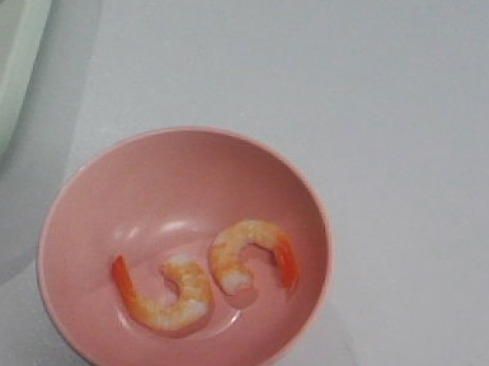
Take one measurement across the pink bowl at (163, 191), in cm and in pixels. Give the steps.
Physical size ≈ 13.1 cm
Opposite edges: (38, 259), (332, 259)
Apparent size = 332 - 38 = 294 px
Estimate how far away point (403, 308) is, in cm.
33.3
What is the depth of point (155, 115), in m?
0.39
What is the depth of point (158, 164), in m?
0.32
